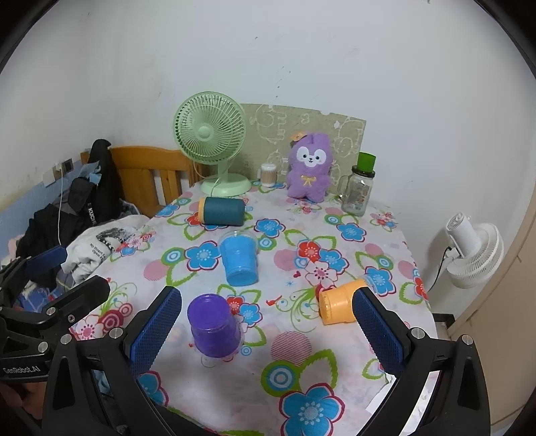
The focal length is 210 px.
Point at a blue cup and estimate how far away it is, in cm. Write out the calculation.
Pixel: (240, 260)
Endpoints: (236, 234), (242, 286)
Size in pixels = √((242 − 236)² + (286 − 234)²) = 52 px
Physical size ≈ 9.1 cm
Distance = focal length × physical size ÷ size in pixels = 210 × 9.1 ÷ 52 = 36.8 cm
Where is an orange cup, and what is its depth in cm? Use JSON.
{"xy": [339, 302], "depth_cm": 27.0}
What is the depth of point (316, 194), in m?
0.62
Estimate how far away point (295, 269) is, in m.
0.40
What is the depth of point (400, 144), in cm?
55.2
